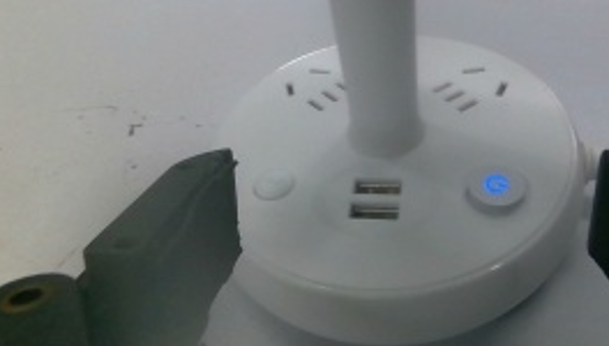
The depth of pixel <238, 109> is 0.18 m.
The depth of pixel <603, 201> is 0.09 m.
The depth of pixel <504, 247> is 0.12 m.
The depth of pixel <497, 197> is 0.13 m.
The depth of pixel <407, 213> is 0.13 m.
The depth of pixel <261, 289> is 0.13 m.
